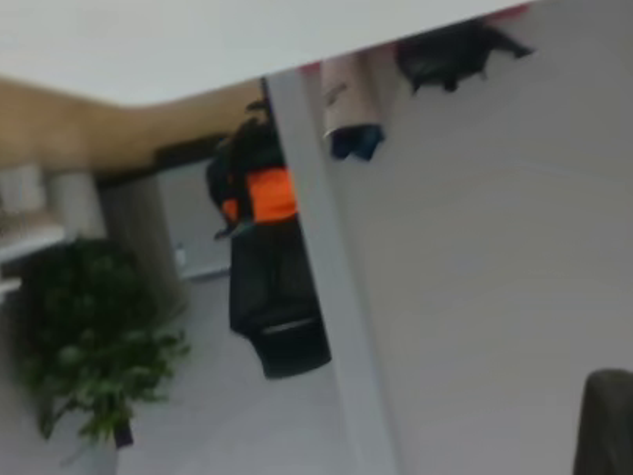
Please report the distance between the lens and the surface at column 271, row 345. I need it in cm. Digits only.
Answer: 335.5
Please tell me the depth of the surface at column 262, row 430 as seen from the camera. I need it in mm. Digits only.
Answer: 4251
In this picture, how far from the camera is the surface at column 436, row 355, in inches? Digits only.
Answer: 57.0
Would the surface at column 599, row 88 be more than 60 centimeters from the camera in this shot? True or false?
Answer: True.
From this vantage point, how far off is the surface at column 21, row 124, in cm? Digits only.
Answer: 353.6
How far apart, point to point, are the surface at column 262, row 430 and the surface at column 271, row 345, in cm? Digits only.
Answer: 101.7
